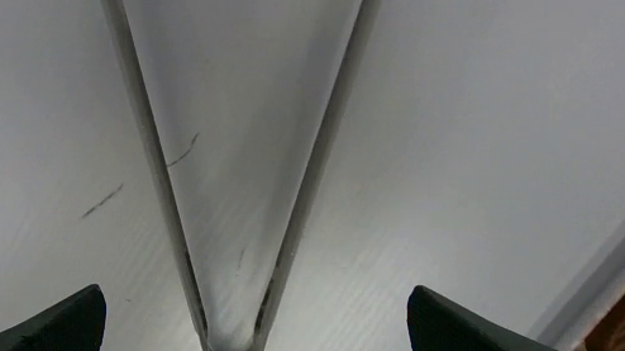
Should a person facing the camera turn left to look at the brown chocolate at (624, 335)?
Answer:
yes
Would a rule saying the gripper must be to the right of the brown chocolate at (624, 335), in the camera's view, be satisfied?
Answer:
no
